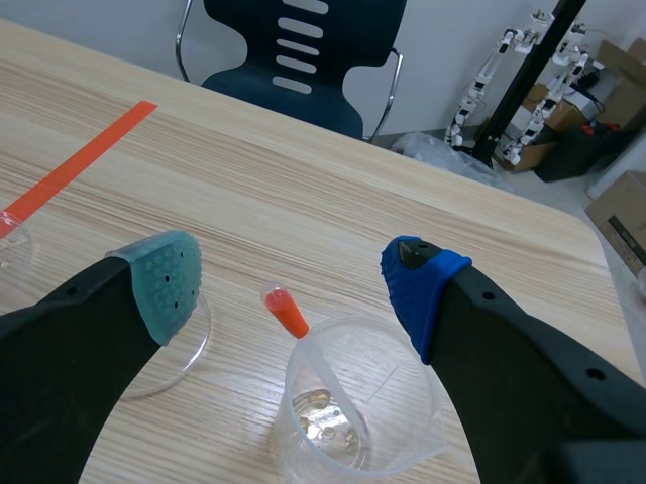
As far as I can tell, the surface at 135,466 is two hundred nineteen millimetres from the camera.
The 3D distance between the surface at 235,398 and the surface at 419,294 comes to one hundred eighty-six millimetres.
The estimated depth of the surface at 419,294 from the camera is one hundred fourteen millimetres.
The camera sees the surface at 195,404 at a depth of two hundred forty-seven millimetres.
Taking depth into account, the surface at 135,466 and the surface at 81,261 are one hundred fifty-three millimetres apart.
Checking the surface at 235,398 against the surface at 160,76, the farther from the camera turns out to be the surface at 160,76.
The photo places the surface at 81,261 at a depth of two hundred ninety-one millimetres.
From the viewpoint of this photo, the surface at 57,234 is three hundred one millimetres away.
